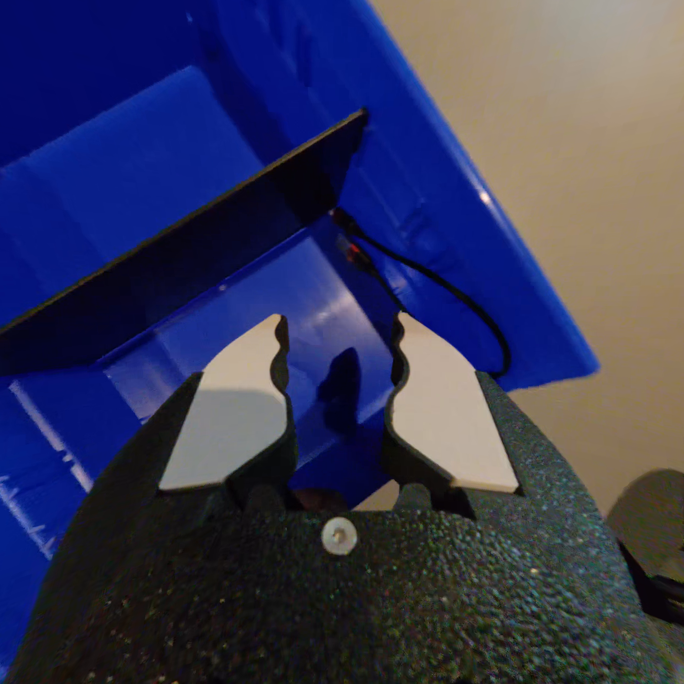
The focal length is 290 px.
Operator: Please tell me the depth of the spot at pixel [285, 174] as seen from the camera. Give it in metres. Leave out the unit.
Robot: 0.122
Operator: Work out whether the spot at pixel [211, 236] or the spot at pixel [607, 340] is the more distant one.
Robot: spot at pixel [607, 340]
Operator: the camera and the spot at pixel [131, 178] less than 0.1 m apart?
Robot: no
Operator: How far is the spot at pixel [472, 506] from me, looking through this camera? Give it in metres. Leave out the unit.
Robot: 0.059
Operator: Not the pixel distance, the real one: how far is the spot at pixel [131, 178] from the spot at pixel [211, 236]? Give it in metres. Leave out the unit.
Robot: 0.110
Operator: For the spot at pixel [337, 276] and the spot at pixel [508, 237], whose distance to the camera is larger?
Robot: spot at pixel [337, 276]
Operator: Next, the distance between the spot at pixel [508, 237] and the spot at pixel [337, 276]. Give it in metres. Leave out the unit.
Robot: 0.113
